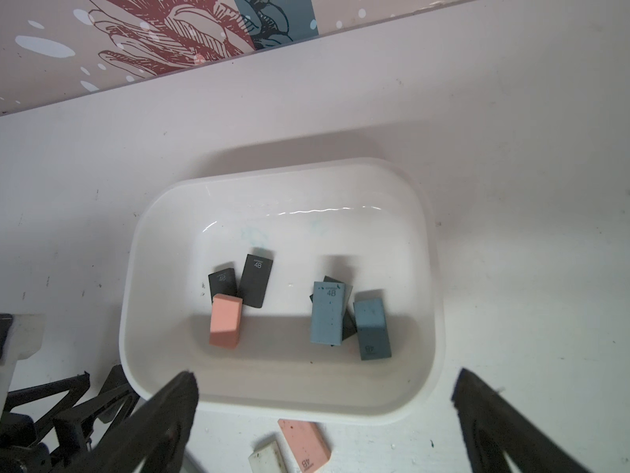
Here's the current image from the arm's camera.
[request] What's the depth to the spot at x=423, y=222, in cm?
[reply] 17.9 cm
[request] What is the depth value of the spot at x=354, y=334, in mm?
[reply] 232 mm
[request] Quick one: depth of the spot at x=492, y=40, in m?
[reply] 0.252 m
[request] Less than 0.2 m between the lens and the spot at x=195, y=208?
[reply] no
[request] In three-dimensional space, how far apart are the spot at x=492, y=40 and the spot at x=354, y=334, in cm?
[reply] 29.6 cm
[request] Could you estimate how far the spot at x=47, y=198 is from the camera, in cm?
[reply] 37.7 cm
